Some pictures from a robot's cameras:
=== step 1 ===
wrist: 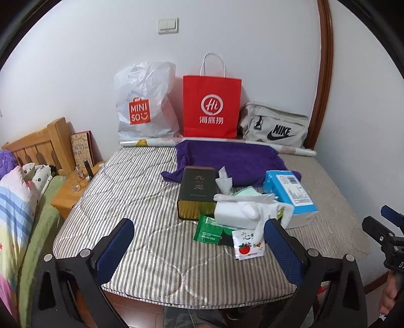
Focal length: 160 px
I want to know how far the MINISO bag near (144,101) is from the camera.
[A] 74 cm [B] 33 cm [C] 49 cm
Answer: C
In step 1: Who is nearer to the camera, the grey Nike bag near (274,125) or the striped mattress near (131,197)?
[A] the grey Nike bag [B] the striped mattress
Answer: B
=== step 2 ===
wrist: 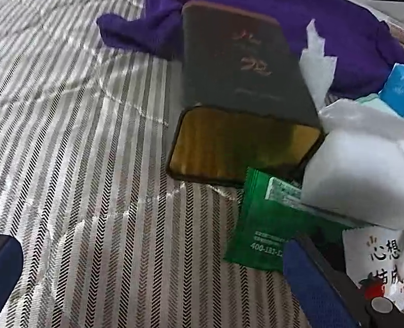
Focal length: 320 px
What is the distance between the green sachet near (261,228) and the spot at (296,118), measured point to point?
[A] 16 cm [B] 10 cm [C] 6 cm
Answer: C
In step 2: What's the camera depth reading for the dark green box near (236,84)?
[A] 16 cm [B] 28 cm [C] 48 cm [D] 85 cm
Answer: A
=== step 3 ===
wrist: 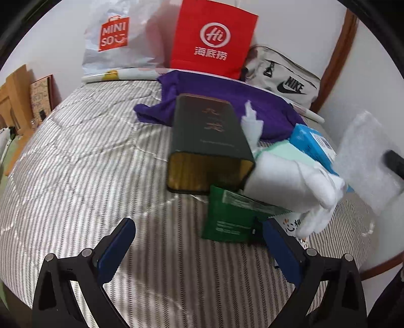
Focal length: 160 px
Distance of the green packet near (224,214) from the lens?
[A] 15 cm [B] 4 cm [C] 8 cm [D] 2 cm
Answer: A
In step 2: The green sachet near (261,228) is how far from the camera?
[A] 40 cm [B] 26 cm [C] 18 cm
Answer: C
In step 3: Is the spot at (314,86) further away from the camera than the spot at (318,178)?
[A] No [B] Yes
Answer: B
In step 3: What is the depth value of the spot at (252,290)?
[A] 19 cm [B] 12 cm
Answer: B
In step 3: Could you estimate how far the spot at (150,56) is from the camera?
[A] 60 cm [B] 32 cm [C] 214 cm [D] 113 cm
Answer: B
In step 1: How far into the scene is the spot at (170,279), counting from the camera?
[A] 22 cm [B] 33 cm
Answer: A
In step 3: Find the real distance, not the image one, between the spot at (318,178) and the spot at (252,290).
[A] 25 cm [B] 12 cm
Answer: B
